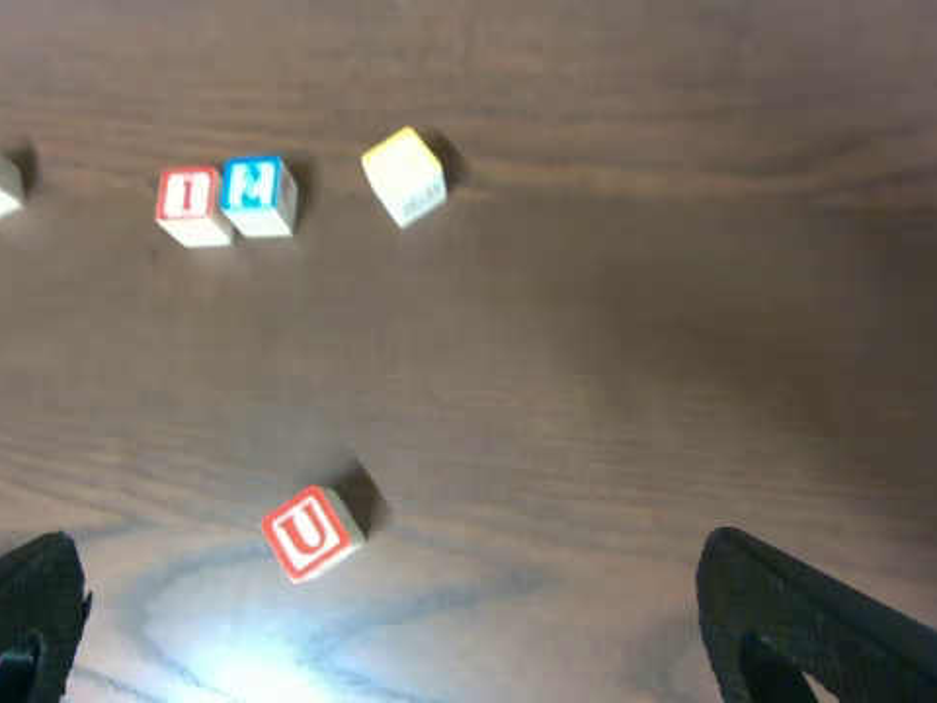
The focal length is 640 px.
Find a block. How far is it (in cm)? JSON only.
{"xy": [315, 537], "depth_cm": 26.7}
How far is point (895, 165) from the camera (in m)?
0.291
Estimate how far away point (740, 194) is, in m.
0.301
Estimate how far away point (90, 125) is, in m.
0.392
